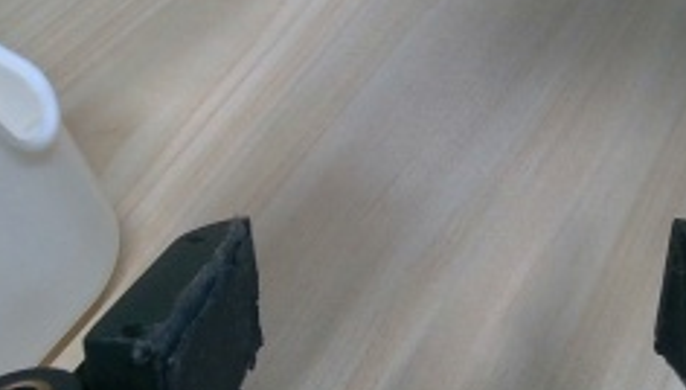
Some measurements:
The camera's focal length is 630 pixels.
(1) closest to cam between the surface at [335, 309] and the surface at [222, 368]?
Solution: The surface at [222, 368]
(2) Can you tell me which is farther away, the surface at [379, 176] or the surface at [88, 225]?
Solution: The surface at [379, 176]
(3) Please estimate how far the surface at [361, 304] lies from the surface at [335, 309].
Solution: Approx. 0.7 centimeters
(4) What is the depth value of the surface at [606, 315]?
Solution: Approx. 14.5 centimeters
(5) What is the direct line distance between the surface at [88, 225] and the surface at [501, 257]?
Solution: Approx. 9.6 centimeters
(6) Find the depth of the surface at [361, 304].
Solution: Approx. 15.4 centimeters
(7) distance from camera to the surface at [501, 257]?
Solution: Approx. 15.6 centimeters
